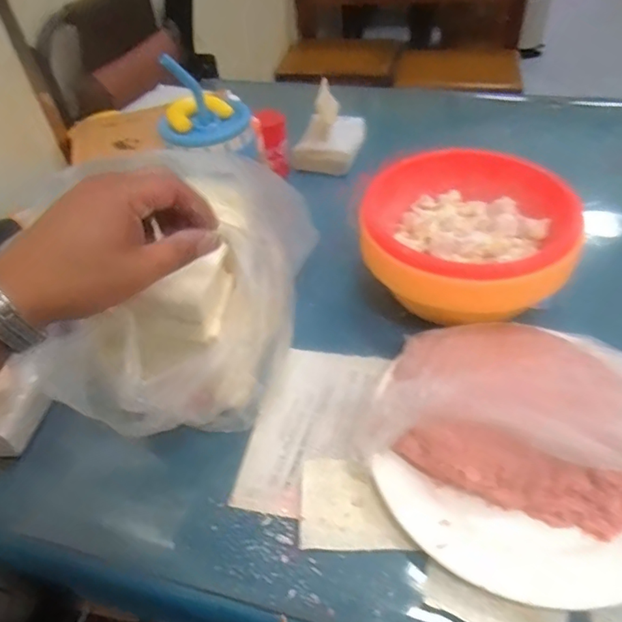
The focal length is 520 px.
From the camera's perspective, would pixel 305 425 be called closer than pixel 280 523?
No

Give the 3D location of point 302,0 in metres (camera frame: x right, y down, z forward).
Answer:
(-0.034, -1.189, 2.000)

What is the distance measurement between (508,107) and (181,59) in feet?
2.301

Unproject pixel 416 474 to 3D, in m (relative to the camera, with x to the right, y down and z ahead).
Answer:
(0.085, 0.133, 0.423)

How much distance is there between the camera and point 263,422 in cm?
47.6

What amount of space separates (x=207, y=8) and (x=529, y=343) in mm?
1350

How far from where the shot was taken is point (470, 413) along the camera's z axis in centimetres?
39.8

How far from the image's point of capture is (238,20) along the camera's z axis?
1.558 m

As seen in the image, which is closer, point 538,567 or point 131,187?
point 131,187

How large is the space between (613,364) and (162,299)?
37.8cm

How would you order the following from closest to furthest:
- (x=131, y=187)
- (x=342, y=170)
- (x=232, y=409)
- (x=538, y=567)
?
(x=131, y=187) → (x=538, y=567) → (x=232, y=409) → (x=342, y=170)

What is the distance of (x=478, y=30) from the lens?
2062 millimetres

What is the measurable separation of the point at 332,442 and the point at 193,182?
25.3 cm

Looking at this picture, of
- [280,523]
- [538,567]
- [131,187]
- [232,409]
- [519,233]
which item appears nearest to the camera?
[131,187]

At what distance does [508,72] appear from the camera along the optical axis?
1.887 meters

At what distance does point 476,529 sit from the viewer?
38.3 cm

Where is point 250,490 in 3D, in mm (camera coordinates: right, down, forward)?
(-50, 148, 429)

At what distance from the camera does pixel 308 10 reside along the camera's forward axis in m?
2.062

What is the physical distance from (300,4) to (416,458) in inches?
80.79

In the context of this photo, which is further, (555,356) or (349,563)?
(555,356)

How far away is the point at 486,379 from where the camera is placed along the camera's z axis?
42.2 cm

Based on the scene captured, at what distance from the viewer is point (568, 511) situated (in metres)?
0.378

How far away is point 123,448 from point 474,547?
303 mm
